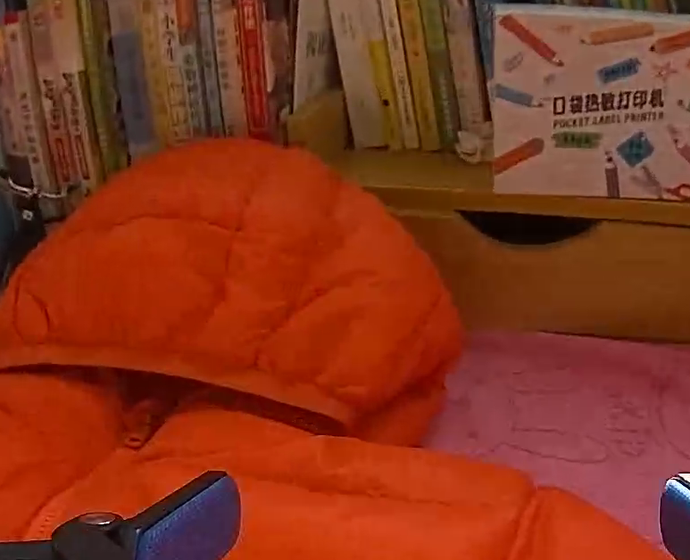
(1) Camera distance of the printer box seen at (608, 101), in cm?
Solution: approx. 29.5 cm
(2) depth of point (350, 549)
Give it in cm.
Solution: approx. 18.5 cm
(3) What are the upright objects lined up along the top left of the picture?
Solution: A row of books
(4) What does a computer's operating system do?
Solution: It manages the computer's hardware and lets other programs run on it.
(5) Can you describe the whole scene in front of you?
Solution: A bright orange puffer jacket with a hood lies in front of a wooden shelf, next to a pink surface with faint line drawings. Books stand along the back, and a box labelled as a pocket label printer sits at the upper right. The tips of your gripper show at the bottom edge.
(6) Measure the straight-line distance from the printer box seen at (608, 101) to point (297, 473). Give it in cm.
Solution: approx. 22.1 cm
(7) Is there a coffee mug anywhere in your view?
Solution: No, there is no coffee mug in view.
